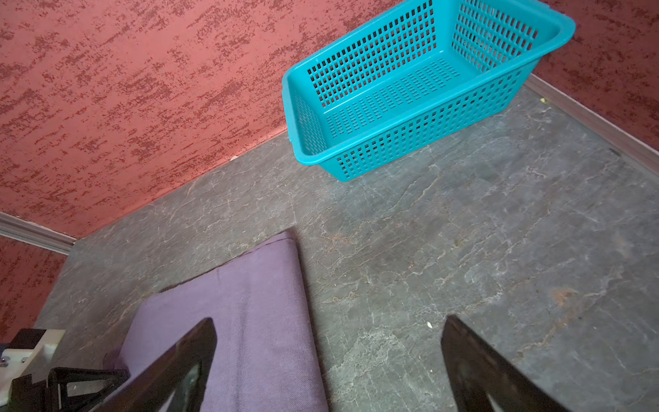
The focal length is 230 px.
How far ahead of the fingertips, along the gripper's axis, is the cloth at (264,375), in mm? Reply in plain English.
About 110 mm.

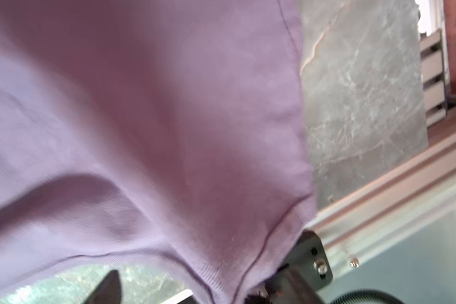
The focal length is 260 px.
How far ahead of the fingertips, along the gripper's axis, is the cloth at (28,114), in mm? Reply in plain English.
About 96 mm.

